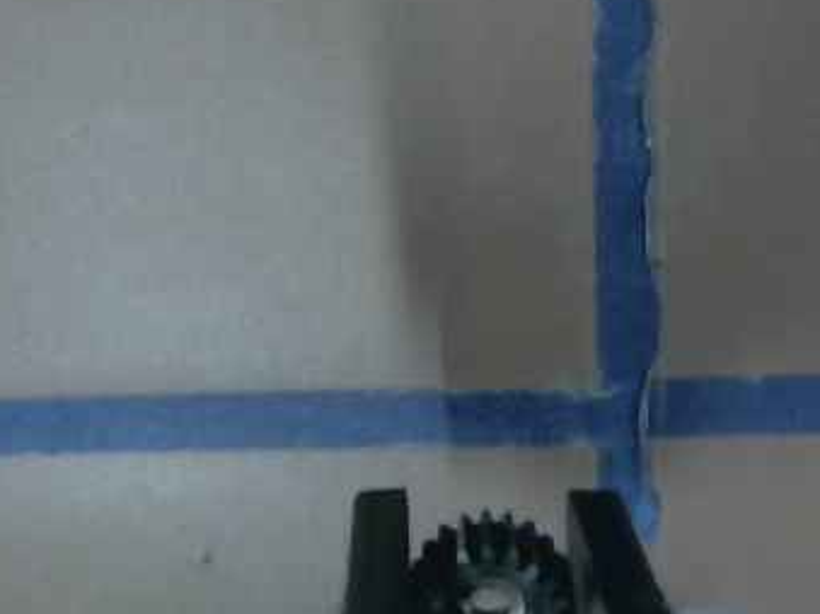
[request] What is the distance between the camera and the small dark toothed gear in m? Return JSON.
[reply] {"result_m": 0.149}
